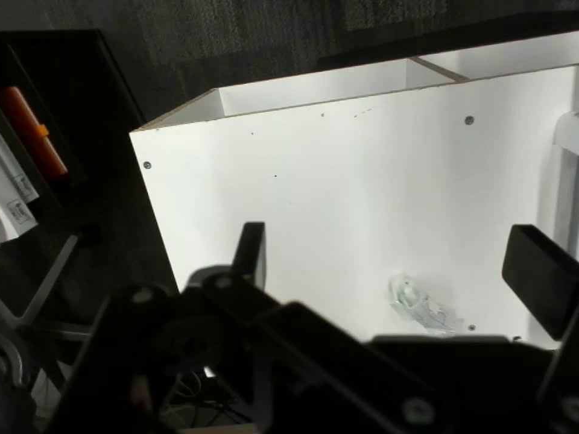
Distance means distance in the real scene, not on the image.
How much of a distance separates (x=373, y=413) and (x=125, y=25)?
1152mm

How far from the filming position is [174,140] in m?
0.412

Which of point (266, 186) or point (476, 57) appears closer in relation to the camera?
point (266, 186)

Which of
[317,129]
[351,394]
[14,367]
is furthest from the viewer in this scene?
[14,367]

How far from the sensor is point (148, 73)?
1.080m

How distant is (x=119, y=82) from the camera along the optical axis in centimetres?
107.3

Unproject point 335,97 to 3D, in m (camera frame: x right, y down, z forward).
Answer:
(0.068, -0.175, 0.647)

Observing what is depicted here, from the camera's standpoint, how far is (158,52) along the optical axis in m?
1.057

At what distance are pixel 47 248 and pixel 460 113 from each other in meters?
1.320

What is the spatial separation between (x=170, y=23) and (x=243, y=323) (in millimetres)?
1076

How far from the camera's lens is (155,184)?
0.432 meters

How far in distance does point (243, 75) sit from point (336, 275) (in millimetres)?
741

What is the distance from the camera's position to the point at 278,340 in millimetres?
86

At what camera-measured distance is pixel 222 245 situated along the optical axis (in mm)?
455

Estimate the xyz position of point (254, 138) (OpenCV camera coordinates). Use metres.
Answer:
(-0.032, -0.072, 0.405)

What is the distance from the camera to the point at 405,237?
435 mm

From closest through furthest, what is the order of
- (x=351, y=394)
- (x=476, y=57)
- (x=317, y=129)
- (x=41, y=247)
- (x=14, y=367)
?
1. (x=351, y=394)
2. (x=317, y=129)
3. (x=476, y=57)
4. (x=14, y=367)
5. (x=41, y=247)

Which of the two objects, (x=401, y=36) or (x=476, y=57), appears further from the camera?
(x=401, y=36)

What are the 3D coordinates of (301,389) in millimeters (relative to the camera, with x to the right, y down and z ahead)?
(2, 33, 85)

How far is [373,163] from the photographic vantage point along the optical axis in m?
0.408

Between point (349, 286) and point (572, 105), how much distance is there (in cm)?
26.1

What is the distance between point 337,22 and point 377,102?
70.4 cm

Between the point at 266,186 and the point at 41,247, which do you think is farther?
the point at 41,247
